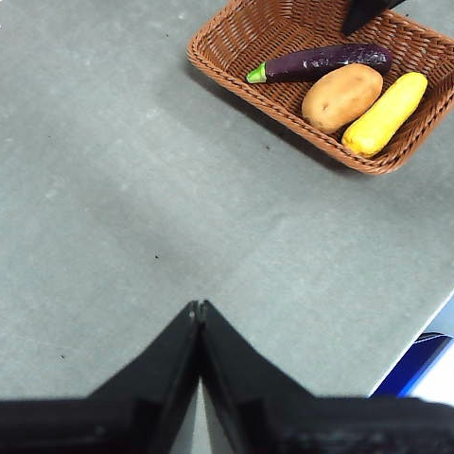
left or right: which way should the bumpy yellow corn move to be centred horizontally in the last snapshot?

left

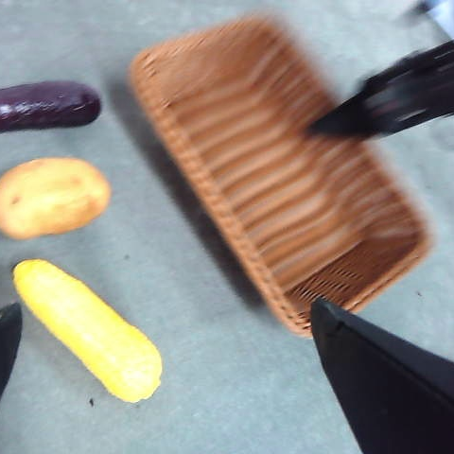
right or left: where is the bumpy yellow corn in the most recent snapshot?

left

